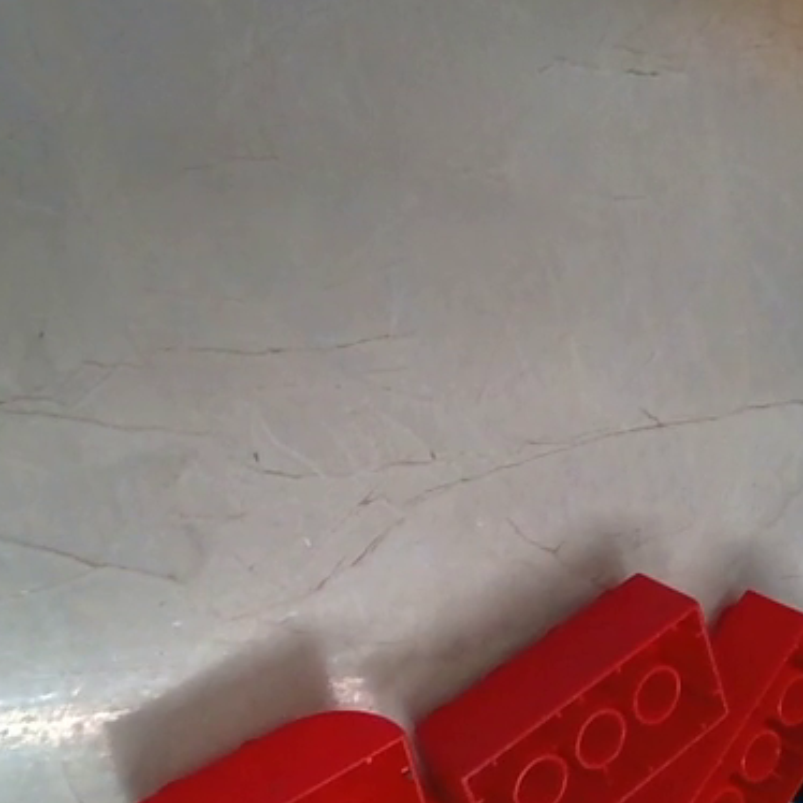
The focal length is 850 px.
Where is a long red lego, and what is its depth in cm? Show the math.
Pixel: (563, 733)
Edge pixels: (531, 647), (633, 793)
Size in pixels = sqrt((633 - 531)^2 + (793 - 647)^2) = 178 px
Actual size ≈ 3.6 cm
Depth = focal length * actual size / size in pixels = 850 * 3.6 / 178 = 17.2 cm
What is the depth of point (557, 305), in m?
0.18
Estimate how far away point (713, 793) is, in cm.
19.1
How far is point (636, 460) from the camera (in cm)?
19.7
